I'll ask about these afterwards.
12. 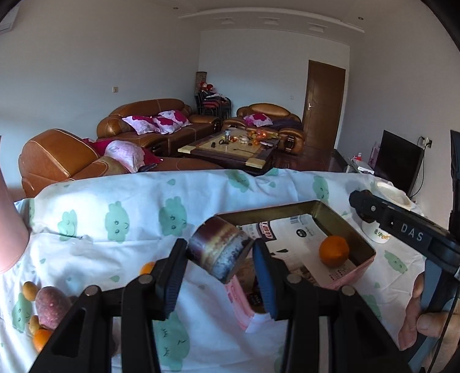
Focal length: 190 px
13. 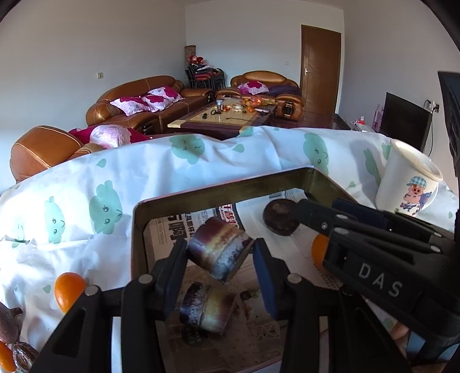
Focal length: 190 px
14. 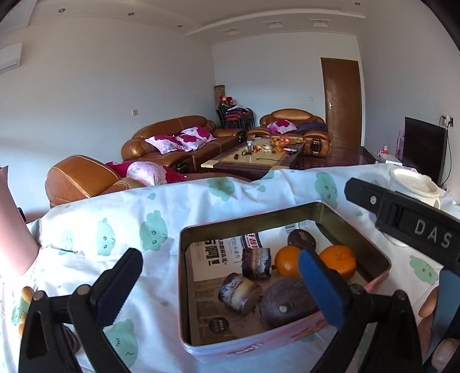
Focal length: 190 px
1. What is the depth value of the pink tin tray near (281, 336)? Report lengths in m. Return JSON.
{"estimate_m": 0.10}
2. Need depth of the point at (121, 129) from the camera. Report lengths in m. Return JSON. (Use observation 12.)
{"estimate_m": 2.00}
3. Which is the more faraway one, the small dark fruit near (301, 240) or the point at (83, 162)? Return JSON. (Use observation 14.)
{"estimate": "point at (83, 162)"}
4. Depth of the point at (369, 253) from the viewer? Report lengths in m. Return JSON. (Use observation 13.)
{"estimate_m": 0.05}
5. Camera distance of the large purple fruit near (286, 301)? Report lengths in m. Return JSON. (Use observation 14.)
{"estimate_m": 0.11}
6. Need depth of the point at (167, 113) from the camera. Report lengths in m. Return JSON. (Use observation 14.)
{"estimate_m": 3.01}
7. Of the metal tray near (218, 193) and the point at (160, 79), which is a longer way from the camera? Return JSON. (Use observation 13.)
{"estimate": "point at (160, 79)"}
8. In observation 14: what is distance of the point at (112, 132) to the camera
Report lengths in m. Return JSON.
{"estimate_m": 2.13}
